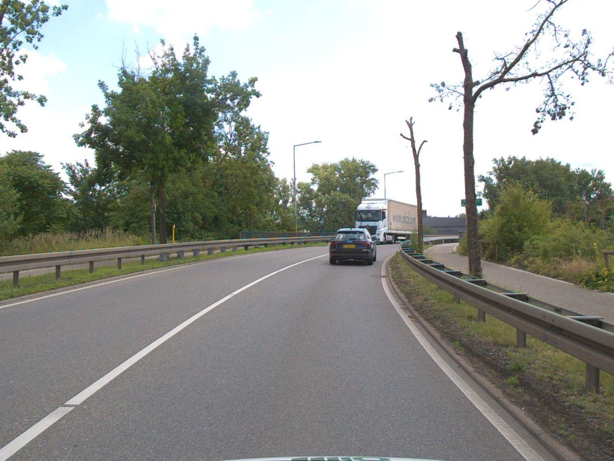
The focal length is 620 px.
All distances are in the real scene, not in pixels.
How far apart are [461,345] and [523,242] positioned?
15468 millimetres

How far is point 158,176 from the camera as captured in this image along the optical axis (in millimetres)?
25351

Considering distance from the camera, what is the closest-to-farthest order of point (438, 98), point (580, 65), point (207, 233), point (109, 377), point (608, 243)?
point (109, 377)
point (580, 65)
point (438, 98)
point (608, 243)
point (207, 233)

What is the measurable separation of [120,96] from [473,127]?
14.8m

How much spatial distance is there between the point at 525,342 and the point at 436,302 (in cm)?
404

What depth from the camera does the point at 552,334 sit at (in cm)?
577

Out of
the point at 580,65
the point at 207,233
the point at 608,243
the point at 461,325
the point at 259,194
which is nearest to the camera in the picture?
the point at 461,325

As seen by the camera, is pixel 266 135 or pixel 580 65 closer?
pixel 580 65

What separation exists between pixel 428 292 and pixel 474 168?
8.57 feet

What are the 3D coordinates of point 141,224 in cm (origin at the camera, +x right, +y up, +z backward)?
(-988, 37, -3691)

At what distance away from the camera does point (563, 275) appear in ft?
53.1

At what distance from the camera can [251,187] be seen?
45.7 metres

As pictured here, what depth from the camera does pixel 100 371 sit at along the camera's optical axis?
6537mm

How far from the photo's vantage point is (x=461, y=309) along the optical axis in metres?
10.5

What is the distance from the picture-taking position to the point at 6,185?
87.3 ft

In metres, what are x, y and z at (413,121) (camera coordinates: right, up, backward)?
(4.19, 4.10, -24.48)

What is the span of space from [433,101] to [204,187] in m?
31.5

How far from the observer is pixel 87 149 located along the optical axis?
2412 cm

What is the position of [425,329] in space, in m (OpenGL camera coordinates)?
(1.84, -1.47, -9.68)

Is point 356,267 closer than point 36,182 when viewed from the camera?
Yes

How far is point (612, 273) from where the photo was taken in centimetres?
1335

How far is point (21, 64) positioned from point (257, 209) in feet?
107
